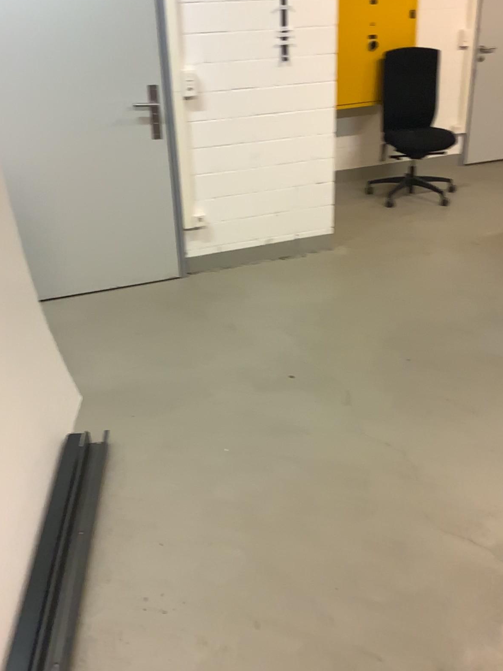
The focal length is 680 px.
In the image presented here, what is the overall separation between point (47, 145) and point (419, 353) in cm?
215

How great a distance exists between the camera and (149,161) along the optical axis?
3710 mm

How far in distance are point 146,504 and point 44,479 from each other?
1.15 feet

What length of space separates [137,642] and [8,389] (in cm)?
89

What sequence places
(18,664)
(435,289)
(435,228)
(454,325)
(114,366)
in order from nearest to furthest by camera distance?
1. (18,664)
2. (114,366)
3. (454,325)
4. (435,289)
5. (435,228)

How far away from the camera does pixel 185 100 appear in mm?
3639

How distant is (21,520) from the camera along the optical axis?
6.70 feet

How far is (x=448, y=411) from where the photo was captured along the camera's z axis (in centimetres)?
269

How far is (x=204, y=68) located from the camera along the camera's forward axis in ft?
11.9

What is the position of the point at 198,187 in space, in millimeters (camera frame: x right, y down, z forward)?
(-309, -857, 3889)

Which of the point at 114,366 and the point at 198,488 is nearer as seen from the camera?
the point at 198,488

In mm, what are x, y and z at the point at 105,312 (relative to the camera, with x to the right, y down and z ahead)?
(-785, -125, 3647)

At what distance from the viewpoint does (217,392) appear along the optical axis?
2897mm

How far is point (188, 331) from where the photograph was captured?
341 centimetres

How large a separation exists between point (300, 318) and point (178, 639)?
1932mm

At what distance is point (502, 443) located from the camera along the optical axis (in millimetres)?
2491

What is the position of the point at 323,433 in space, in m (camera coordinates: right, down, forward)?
(0.27, 0.37, 2.60)

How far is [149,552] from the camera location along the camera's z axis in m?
2.08

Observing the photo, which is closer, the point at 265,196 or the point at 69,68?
the point at 69,68

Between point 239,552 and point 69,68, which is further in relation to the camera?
point 69,68

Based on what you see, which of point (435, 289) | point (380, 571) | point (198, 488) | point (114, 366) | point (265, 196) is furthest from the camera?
point (265, 196)

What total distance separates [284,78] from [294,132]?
0.32 m

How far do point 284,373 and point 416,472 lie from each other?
0.82 meters
